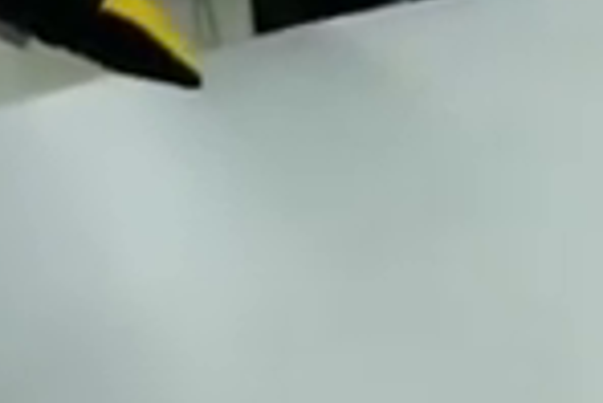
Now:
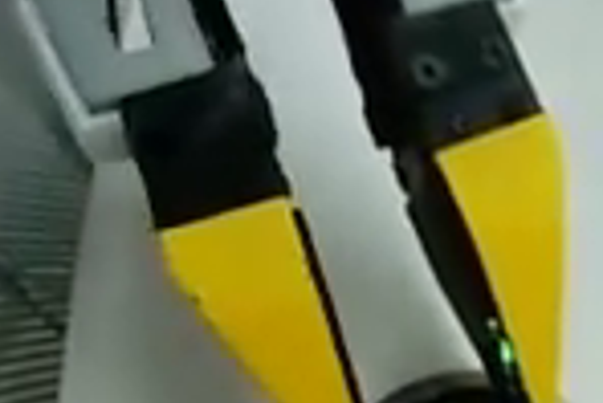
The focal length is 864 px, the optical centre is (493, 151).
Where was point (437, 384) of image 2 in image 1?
out of view
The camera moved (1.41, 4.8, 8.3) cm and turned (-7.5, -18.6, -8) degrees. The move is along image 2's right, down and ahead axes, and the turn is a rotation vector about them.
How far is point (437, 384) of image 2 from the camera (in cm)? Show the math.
Same point in image 1: out of view, so can't triangulate
Depth by eye ~ 14.7 cm
